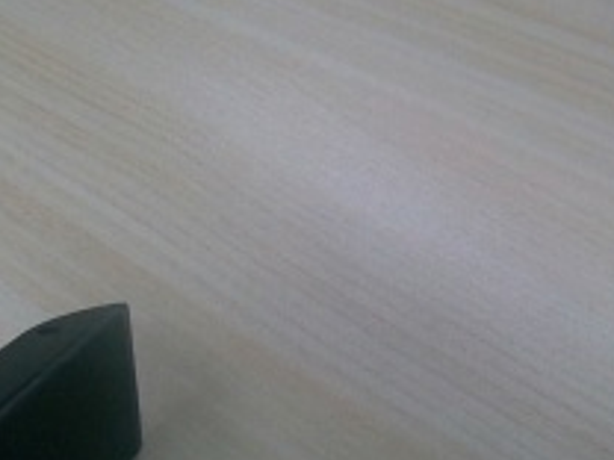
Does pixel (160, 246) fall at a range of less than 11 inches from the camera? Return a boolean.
true
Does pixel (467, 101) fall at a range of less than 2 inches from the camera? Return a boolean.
false
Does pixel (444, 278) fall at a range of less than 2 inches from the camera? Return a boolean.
false
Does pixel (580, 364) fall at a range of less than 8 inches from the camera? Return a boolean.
true
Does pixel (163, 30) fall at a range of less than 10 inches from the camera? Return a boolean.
true
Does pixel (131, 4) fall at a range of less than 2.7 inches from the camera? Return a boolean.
false
